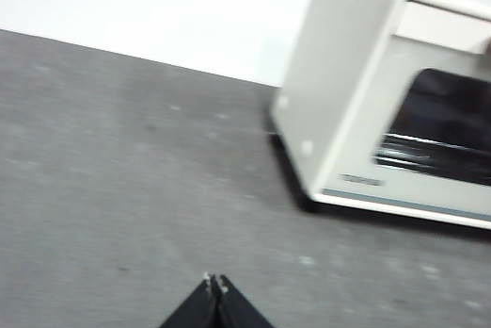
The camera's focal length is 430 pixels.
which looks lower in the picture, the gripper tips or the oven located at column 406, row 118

the gripper tips

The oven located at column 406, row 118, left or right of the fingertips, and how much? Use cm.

15.5 right

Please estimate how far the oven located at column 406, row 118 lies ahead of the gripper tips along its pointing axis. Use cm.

24.8

